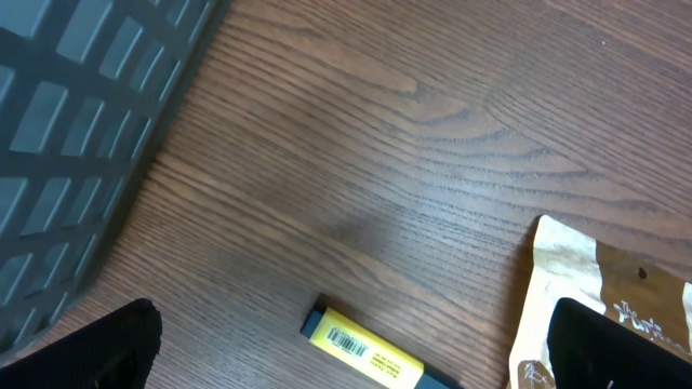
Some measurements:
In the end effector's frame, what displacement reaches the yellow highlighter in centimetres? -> 0.9 left, then 10.5 down, then 9.3 forward
